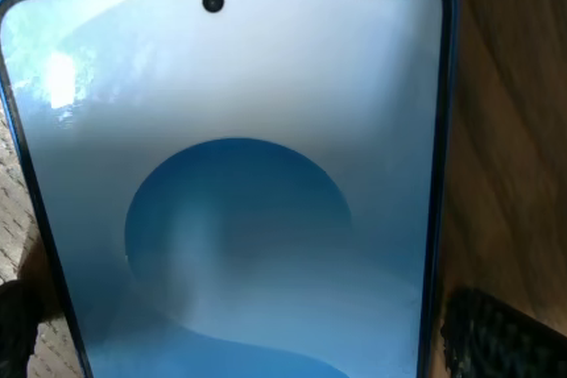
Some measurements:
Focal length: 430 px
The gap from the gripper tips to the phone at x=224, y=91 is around 4.9 centimetres.
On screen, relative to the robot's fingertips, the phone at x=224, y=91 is higher.
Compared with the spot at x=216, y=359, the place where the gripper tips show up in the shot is higher.
